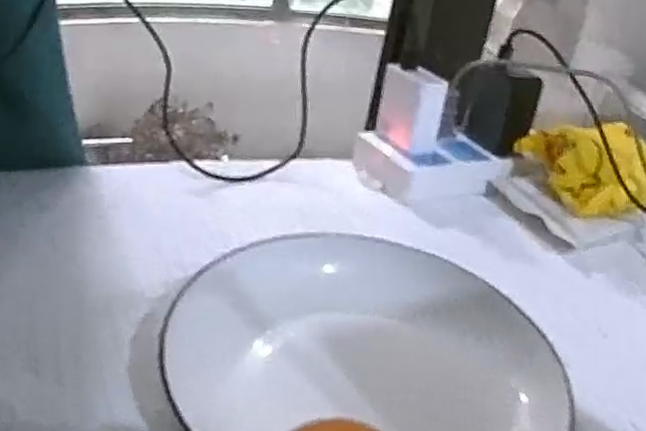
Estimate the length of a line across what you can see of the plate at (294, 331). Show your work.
Actual size: about 17.6 cm
Edges: (164, 324), (571, 397)
Apparent size = sqrt((571 - 164)^2 + (397 - 324)^2) = 413 px
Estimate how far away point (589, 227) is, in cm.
40.9
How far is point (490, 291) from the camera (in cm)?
30.4
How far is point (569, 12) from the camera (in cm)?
200.7
